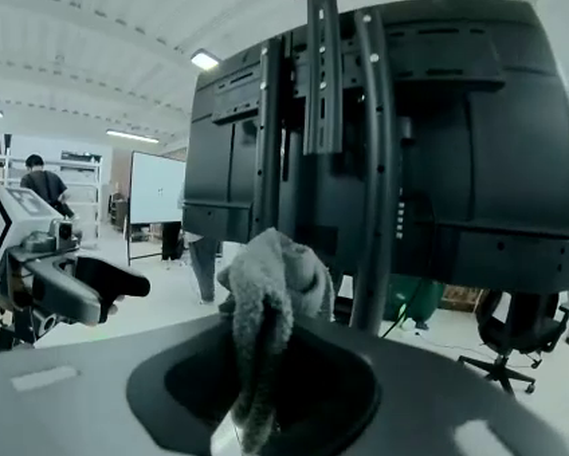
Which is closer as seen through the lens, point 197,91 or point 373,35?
point 373,35

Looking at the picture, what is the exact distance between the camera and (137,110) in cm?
286.5

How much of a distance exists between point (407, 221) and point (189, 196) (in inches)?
28.10

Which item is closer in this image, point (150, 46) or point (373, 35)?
point (373, 35)

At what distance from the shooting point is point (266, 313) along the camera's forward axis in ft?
0.282

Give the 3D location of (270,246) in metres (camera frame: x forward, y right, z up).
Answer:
(0.111, -0.008, -0.010)

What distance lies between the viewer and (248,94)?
0.440 m

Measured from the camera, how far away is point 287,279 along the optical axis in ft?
0.348

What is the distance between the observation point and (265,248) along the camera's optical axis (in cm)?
10.9

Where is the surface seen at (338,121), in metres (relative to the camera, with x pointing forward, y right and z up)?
(0.341, 0.104, 0.194)

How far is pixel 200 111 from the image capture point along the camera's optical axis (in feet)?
2.216

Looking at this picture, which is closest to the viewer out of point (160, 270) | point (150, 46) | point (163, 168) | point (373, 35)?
point (373, 35)

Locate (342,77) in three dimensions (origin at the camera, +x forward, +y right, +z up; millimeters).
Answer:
(327, 120, 287)

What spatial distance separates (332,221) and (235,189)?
327mm

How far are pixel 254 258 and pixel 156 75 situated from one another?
3.422m

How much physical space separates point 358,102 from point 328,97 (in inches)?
2.38

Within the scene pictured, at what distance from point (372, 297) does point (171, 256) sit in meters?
3.641

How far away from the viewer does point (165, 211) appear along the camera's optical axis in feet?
8.221

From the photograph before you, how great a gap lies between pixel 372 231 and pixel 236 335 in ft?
0.868

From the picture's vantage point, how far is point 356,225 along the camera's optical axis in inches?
15.79

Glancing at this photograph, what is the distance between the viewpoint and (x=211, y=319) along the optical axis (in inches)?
3.40

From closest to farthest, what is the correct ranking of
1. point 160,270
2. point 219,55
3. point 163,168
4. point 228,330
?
point 228,330 < point 219,55 < point 163,168 < point 160,270

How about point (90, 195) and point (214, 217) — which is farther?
point (90, 195)
